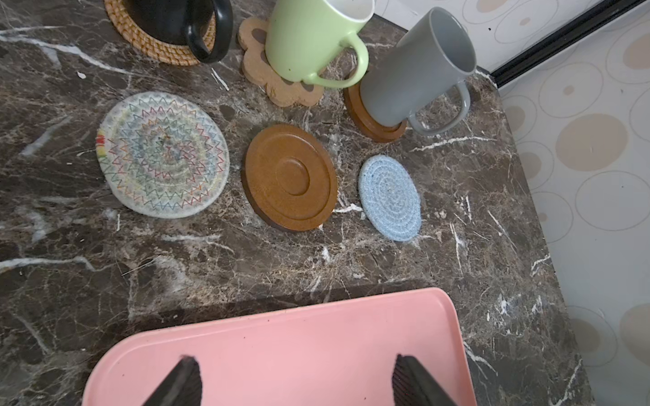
Q1. How far off is the surface at <385, 269> from the surface at <552, 147> (inches)? Roughly is fine.
A1. 22

Q2. How far off is the surface at <335, 217> from the surface at <331, 260> (inches)? Roughly is fine.
A2. 2

Q3. How far off is the surface at <251, 231> from the surface at <438, 370> (inches)? Roughly is fine.
A3. 10

Q4. Tell me how far into the scene the surface at <251, 231> sits, measured from the camera. Use inches. Roughly is fine.
A4. 11

Q5. Depth of the surface at <335, 217> from the viewer (inches)? Roughly is fine.
A5. 13

Q6. Ranking the surface at <552, 147> and the surface at <438, 370> by distance from the camera, which comes out farther?
A6. surface at <552, 147>

Q7. which one closer to camera, the surface at <331, 260> or the surface at <451, 213>?
A7. surface at <331, 260>

